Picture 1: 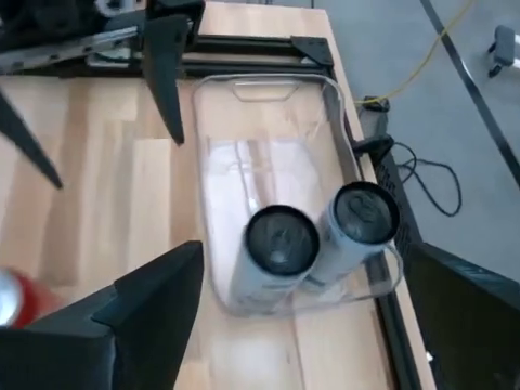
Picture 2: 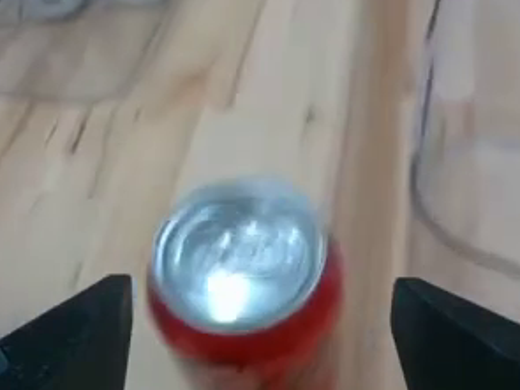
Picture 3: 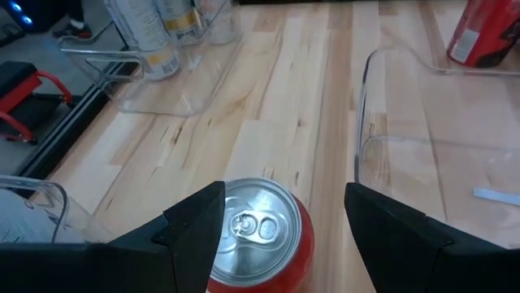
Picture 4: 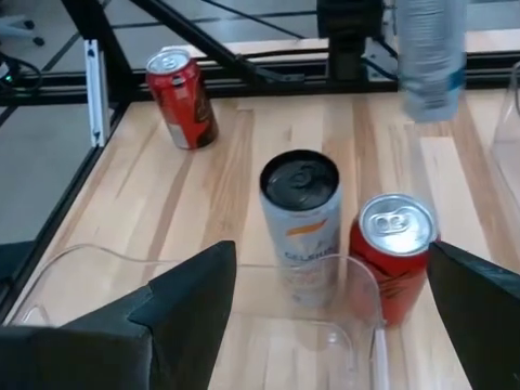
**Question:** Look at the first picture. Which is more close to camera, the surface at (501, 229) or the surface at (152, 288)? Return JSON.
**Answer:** {"estimate": "surface at (152, 288)"}

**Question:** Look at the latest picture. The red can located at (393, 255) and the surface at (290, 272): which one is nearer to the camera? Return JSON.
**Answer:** {"estimate": "red can located at (393, 255)"}

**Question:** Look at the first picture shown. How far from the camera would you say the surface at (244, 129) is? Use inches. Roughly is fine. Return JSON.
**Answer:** {"estimate_in": 19}

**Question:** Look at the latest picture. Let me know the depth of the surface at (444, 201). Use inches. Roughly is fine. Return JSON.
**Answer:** {"estimate_in": 15}

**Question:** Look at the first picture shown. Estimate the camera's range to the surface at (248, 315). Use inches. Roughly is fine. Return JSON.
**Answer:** {"estimate_in": 15}

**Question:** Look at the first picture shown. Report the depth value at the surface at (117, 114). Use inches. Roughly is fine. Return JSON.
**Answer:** {"estimate_in": 19}

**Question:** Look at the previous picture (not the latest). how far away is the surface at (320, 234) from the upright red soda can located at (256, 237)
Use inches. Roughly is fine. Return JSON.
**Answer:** {"estimate_in": 5}

